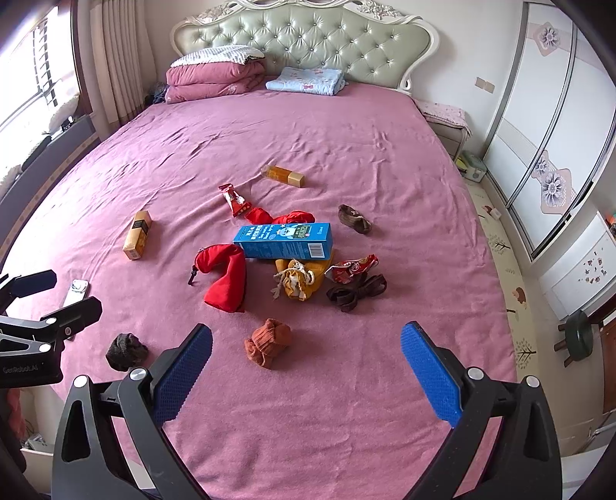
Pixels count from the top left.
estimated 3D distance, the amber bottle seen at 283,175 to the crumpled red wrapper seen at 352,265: 13.0 inches.
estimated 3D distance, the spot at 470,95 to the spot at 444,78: 11.5 inches.
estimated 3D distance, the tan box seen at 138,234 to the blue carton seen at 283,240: 13.7 inches.
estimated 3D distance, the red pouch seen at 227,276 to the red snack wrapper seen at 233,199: 10.0 inches.
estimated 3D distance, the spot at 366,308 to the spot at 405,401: 7.0 inches.
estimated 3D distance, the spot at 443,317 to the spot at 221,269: 17.3 inches.
